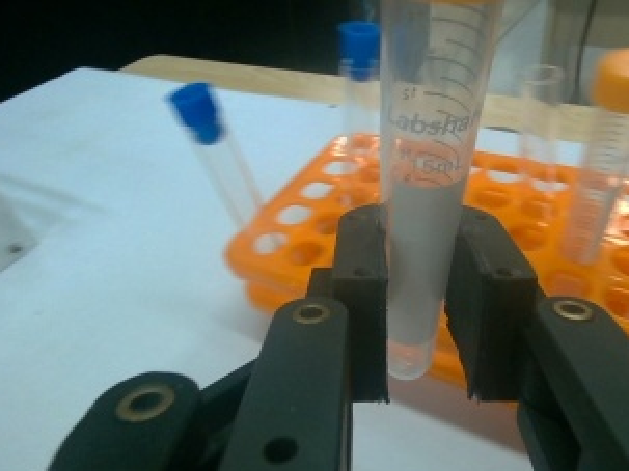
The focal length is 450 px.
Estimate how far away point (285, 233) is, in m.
0.222
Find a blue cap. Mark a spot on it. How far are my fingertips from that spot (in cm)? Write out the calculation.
Where the fingertips would meet: at (417, 275), depth ≈ 11.2 cm
Blue cap: at (189, 98), depth ≈ 16.5 cm
Forward = object depth - fingertip depth = 16.5 - 11.2 = 5.3 cm
Right of the fingertips ≈ -7.9 cm
Down from the fingertips ≈ -6.2 cm
Total distance = sqrt(forward^2 + right^2 + down^2) = sqrt(5.3^2 + (-7.9)^2 + (-6.2)^2) = 11.4 cm
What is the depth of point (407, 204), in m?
0.078
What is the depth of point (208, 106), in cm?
16.8
